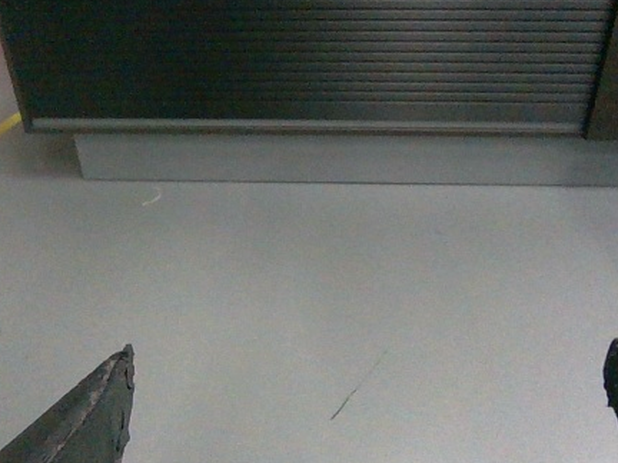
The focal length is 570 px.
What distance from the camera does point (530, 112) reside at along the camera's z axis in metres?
1.311

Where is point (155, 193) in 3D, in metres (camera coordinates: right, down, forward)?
(-0.390, -0.096, 1.464)

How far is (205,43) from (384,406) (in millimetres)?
882

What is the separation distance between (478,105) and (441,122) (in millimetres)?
90

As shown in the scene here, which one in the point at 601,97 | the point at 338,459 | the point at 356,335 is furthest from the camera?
the point at 601,97

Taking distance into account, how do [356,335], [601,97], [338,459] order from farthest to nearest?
[601,97] → [356,335] → [338,459]

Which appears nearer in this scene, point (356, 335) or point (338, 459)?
point (338, 459)

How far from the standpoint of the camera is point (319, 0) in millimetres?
1231

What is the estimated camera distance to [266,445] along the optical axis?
0.792m

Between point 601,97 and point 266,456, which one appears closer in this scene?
point 266,456

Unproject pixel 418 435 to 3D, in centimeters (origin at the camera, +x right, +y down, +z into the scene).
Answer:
(15.4, 28.7, 80.3)

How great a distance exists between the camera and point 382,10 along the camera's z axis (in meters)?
1.232

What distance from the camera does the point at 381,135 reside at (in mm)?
1366

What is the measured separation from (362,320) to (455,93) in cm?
60.1

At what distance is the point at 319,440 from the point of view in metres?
0.796

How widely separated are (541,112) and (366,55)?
1.380ft

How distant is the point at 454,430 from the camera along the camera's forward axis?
80.7cm

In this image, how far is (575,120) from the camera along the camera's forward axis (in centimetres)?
131.4

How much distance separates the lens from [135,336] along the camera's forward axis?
99.1 centimetres

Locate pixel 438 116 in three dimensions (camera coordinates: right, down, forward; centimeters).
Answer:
(30.0, -26.6, 132.9)

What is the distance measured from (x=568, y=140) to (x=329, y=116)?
0.582 m

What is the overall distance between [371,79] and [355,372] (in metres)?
0.694

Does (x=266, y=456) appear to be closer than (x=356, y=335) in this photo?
Yes
